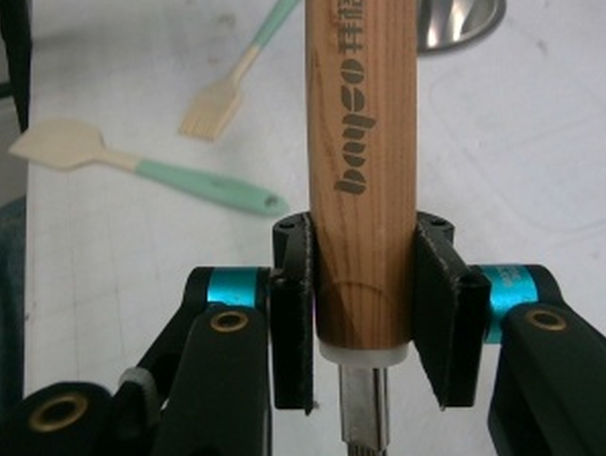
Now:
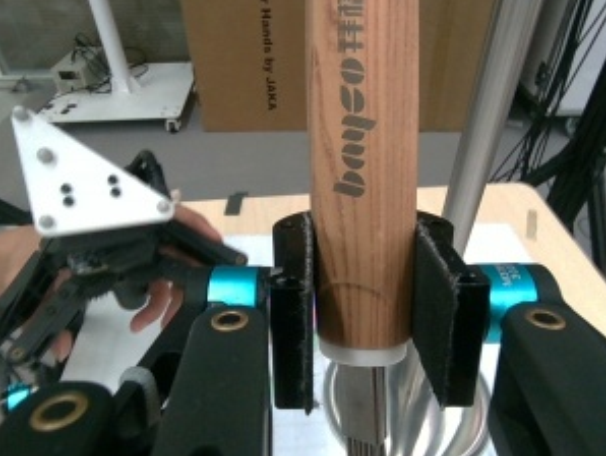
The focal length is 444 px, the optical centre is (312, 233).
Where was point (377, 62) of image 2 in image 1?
moved
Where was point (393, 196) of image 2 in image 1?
moved
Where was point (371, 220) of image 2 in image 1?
moved
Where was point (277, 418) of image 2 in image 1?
[284, 50]
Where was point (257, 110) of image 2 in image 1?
out of view
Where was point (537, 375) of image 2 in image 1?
on the gripper
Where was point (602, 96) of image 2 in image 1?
out of view
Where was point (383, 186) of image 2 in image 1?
moved
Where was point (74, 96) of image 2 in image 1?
out of view
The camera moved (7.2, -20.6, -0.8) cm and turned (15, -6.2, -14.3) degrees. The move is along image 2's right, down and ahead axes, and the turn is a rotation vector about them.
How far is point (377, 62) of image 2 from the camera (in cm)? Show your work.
In image 1: it moved, so can't triangulate
Estimated depth ≈ 8.4 cm
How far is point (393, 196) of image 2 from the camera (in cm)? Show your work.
In image 1: it moved, so can't triangulate
Estimated depth ≈ 9.1 cm
